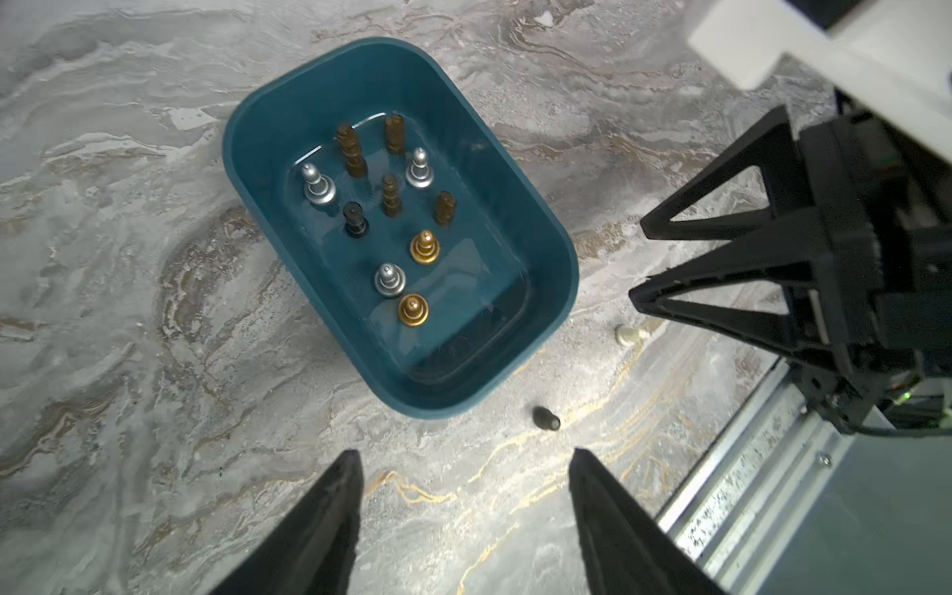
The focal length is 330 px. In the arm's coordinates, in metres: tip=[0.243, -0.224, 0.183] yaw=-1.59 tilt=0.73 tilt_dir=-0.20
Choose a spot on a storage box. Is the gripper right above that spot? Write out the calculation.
Storage box: pixel (464, 402)
Spot straight below the gripper: (442, 419)
Gap right in the picture ≈ 0.013 m
Gap up in the picture ≈ 0.008 m
Picture right, in the arm's axes = (cos(yaw), sin(yaw)) = (cos(-1.59), sin(-1.59)) = (-0.019, -1.000)
Picture up, in the arm's axes = (-sin(yaw), cos(yaw)) = (1.000, -0.019)
Move = gap right × picture right + gap up × picture up = 0.013 × (-0.019, -1.000) + 0.008 × (1.000, -0.019) = (0.008, -0.013) m
Goal = tip + move = (0.243, -0.224) + (0.008, -0.013) = (0.251, -0.237) m
Distance to move = √(0.008² + (-0.013)²) = 0.015 m
Lined up (within 0.02 m)? 0.015 < 0.02, so yes
